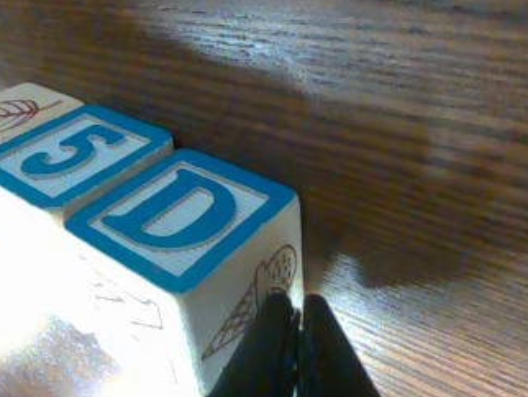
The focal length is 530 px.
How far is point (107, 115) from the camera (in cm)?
11.9
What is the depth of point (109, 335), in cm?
9.7
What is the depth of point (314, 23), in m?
0.078
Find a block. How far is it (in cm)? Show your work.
Pixel: (189, 233)
Edge pixels: (114, 327), (269, 180)
Span in pixels = sqrt((269 - 114)^2 + (327 - 180)^2) = 214 px
True span ≈ 3.7 cm
Depth = focal length * true span / span in pixels = 530 * 3.7 / 214 = 9.2 cm
